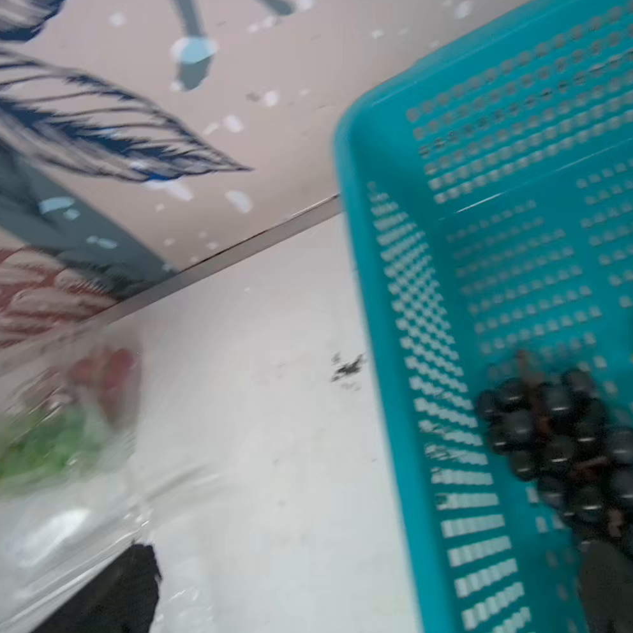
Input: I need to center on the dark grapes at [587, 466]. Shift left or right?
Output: right
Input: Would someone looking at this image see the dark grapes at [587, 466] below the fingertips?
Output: no
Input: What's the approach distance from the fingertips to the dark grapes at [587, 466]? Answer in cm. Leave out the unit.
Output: 10.8
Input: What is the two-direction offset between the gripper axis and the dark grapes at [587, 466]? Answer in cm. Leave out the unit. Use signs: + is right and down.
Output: 11.3, 7.6
